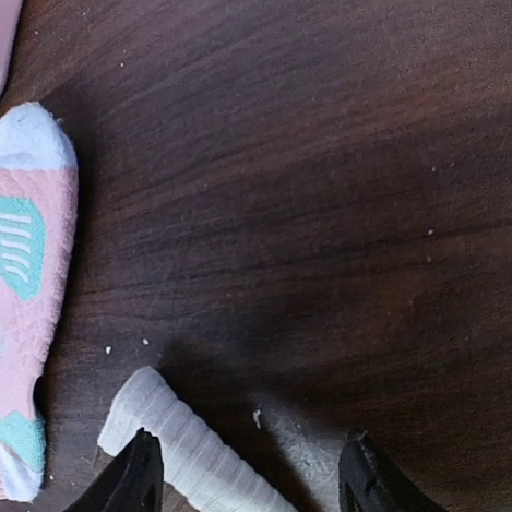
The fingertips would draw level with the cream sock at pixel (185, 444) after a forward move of 0.8 centimeters.
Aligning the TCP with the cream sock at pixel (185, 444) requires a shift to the left.
